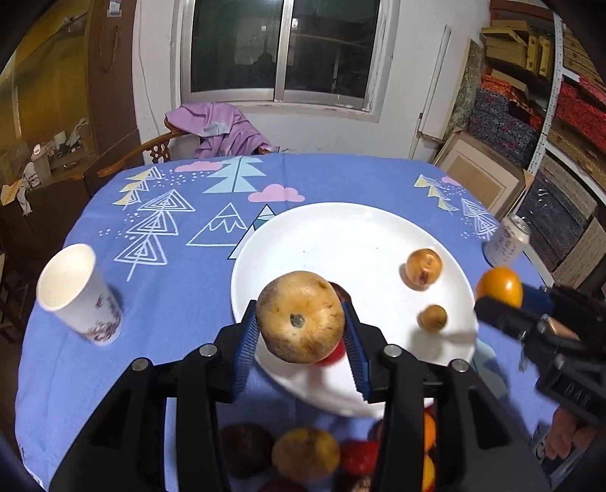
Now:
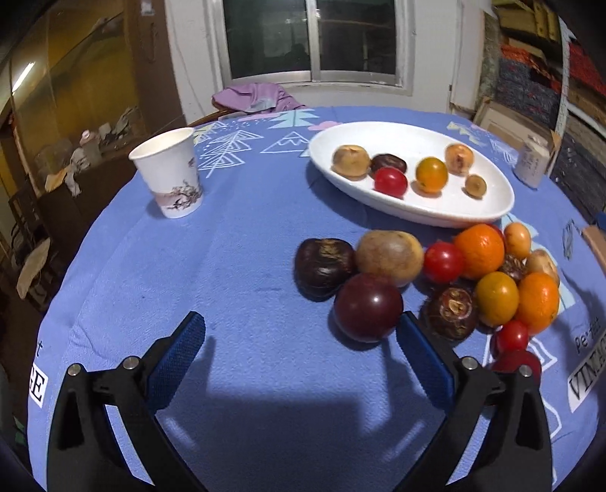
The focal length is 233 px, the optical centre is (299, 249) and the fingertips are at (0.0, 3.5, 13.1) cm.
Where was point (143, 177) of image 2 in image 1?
[58, 316]
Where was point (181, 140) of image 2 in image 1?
[82, 287]
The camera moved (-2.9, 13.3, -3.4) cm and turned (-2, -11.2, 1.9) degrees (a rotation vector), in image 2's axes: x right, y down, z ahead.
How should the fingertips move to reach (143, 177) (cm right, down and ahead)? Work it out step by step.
Match in image 1: (58, 316)
Lens distortion: too large to triangulate
Estimated depth ≈ 19.0 cm
Right of the camera ≈ -15.8 cm
Down from the camera ≈ -7.3 cm
From the fingertips = (right, down, depth) - fingertips = (-15.8, -7.3, 19.0) - (0.0, 3.5, 13.1) = (-15.8, -10.8, 5.9) cm
If I closed now, would that point be between the fingertips? no
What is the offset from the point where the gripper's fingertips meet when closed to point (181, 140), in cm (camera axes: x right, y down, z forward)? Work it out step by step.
Match in image 1: (82, 287)
Lens distortion: too large to triangulate
Estimated depth ≈ 18.0 cm
Right of the camera ≈ -10.9 cm
Down from the camera ≈ -10.2 cm
From the fingertips = (right, down, depth) - fingertips = (-10.9, -10.2, 18.0) - (0.0, 3.5, 13.1) = (-10.9, -13.7, 4.9) cm
If I closed now, would that point be between the fingertips? no
